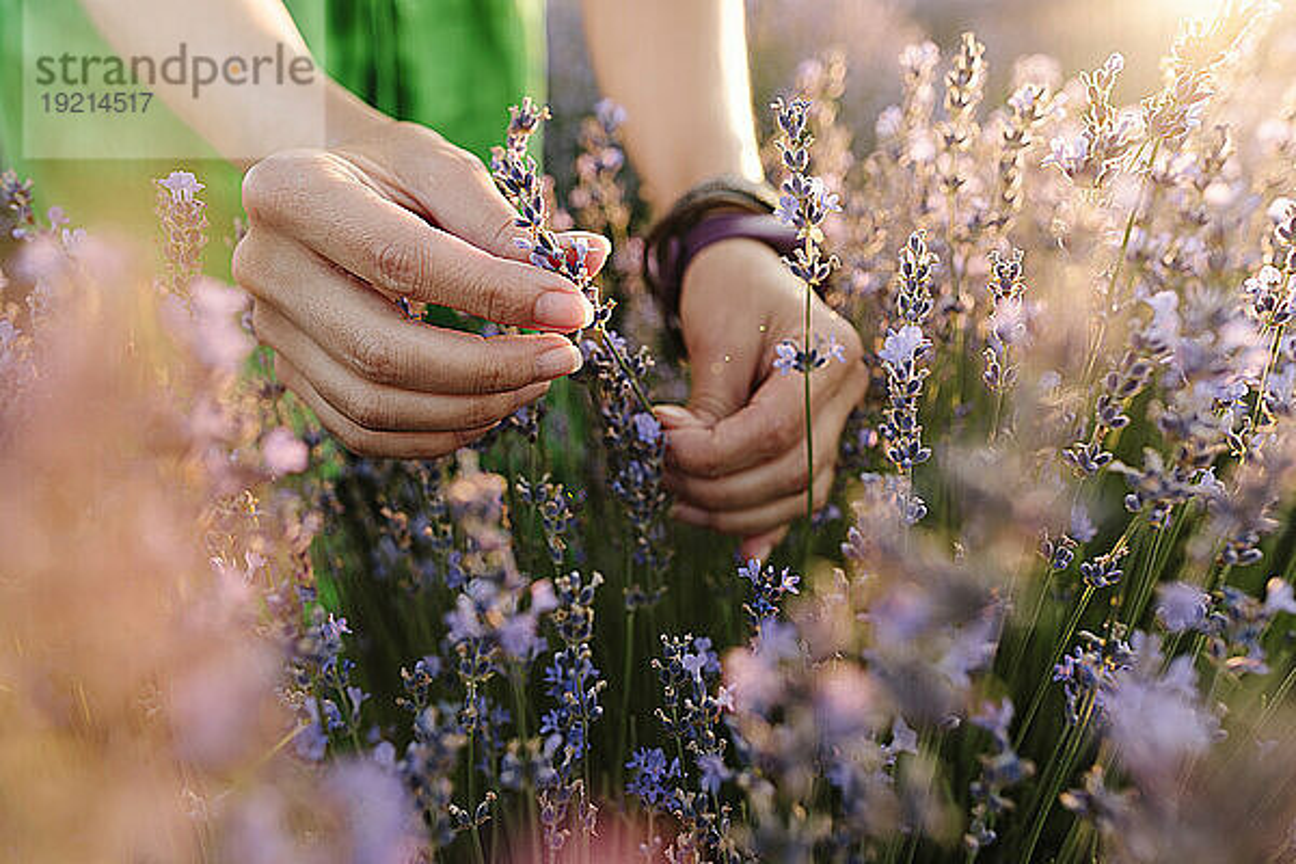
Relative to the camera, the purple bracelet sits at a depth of 61.9 centimetres.
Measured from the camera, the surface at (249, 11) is 56.4 centimetres away.
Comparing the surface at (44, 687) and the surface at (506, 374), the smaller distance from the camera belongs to the surface at (44, 687).
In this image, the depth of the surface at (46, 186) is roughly 71.4 centimetres.
